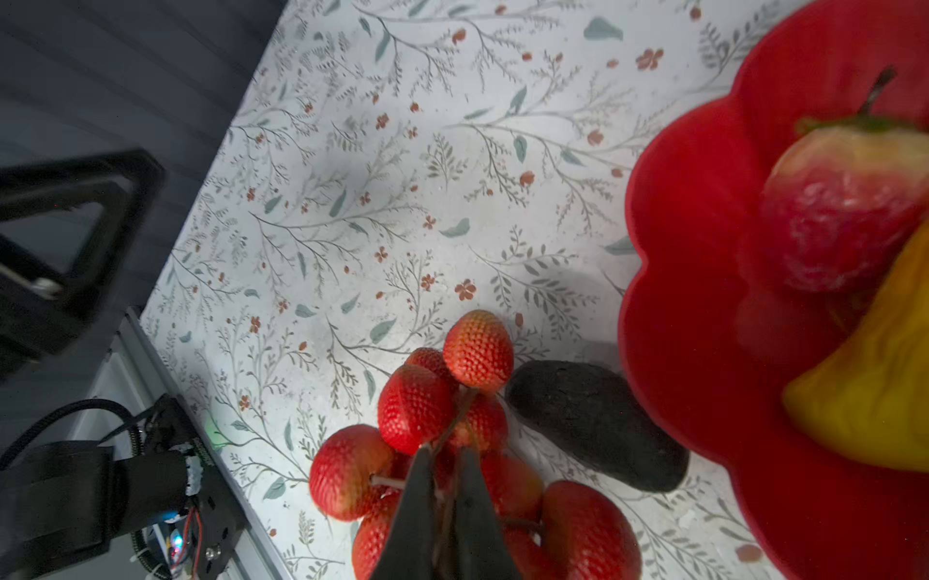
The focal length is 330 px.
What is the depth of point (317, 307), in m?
0.33
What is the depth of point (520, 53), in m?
0.28
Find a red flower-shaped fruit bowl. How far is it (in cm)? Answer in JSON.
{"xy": [721, 335], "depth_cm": 17.4}
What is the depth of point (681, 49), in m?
0.22
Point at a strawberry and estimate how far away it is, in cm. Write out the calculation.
Pixel: (479, 347)
Opposite edges: (454, 325), (508, 379)
Size in the image = √((508 − 454)² + (379 − 325)²) = 76 px
True size ≈ 3.6 cm
Depth = focal length × true size / size in the image = 330 × 3.6 / 76 = 15.6 cm
